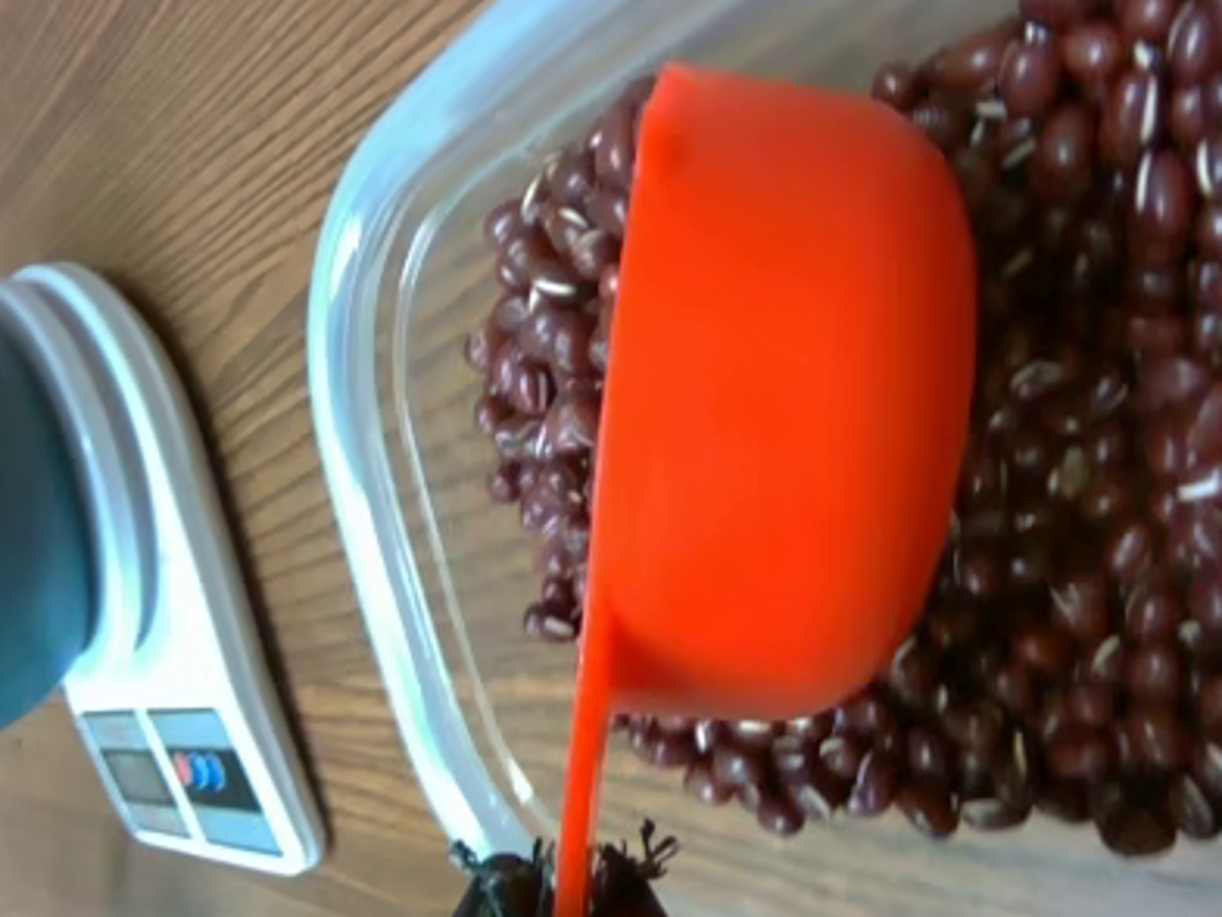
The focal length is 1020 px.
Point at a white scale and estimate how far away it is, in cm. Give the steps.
Position in the image: (169, 687)
Edge pixels: (40, 267), (225, 863)
Span in pixels = √((225 − 40)² + (863 − 267)²) = 624 px
Actual span ≈ 21.5 cm
Distance = focal length × actual span ÷ span in pixels = 1020 × 21.5 ÷ 624 = 35.1 cm
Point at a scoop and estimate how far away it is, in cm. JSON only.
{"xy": [793, 332], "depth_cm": 8.4}
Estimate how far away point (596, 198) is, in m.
0.12
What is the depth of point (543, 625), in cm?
15.4
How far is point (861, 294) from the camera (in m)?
0.08
